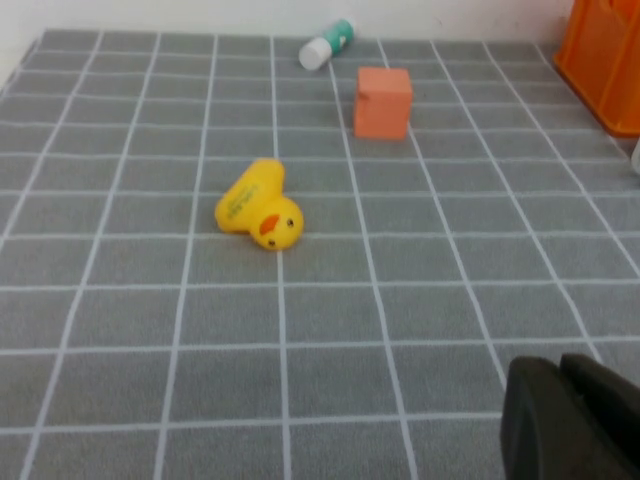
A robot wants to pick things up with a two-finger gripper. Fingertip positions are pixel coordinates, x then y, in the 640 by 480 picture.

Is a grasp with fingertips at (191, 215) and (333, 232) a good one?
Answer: Yes

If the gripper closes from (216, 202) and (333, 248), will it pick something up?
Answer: Yes

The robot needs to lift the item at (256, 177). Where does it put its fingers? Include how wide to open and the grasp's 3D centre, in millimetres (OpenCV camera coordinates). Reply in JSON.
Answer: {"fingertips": [[197, 226], [321, 225]], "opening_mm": 68, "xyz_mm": [-31, -12, 334]}

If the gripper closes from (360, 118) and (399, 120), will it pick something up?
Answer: No

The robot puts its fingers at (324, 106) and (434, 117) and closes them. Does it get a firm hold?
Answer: Yes

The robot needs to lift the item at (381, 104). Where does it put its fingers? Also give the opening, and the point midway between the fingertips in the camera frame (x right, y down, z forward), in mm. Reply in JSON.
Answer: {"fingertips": [[339, 112], [419, 117]], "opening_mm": 59, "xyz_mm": [45, -97, 440]}

